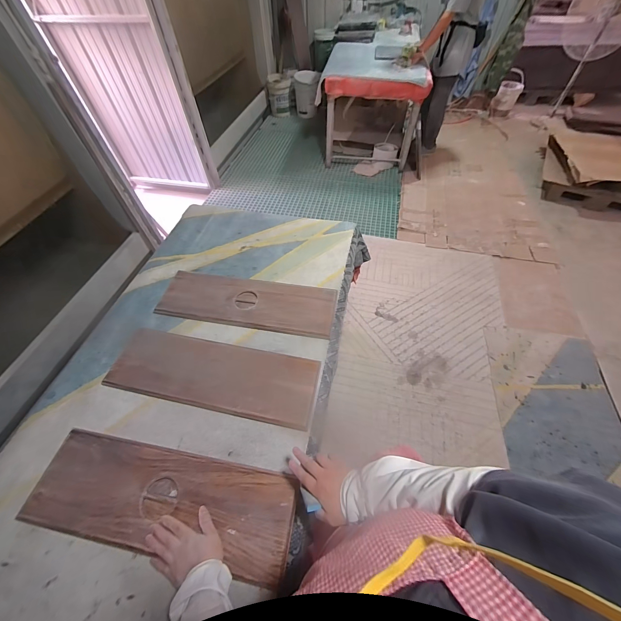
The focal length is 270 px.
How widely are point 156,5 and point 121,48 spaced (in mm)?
420

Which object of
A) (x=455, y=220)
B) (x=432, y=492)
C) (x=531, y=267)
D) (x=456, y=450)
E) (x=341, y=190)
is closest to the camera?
(x=432, y=492)

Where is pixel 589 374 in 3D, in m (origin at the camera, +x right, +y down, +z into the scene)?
(1.435, 0.328, 1.372)

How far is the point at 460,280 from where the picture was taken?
5.873 feet

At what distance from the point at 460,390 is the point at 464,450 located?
28.4 centimetres

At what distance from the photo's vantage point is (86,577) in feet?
1.621

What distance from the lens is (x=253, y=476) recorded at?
56.8 cm

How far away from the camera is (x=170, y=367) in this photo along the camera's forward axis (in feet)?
2.310

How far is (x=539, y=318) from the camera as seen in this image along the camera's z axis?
1646 millimetres

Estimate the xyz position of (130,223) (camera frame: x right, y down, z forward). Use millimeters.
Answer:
(-1133, -550, 1674)

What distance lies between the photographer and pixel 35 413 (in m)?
0.659

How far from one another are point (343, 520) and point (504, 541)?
0.303m

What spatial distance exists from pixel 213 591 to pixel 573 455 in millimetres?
1505

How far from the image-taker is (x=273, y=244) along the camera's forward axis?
1.011 meters

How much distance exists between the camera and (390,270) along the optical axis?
73.84 inches

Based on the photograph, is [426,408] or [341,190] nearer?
[426,408]

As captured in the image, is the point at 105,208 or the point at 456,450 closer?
the point at 456,450

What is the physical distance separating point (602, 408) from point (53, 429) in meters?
2.137

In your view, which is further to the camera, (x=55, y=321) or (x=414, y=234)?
(x=414, y=234)

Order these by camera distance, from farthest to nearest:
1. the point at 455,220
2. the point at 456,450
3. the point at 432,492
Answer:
the point at 455,220, the point at 456,450, the point at 432,492

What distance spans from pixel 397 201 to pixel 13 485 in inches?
103.27

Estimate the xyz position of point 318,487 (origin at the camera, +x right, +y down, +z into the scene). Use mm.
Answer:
(14, 319, 481)

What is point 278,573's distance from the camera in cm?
48.0
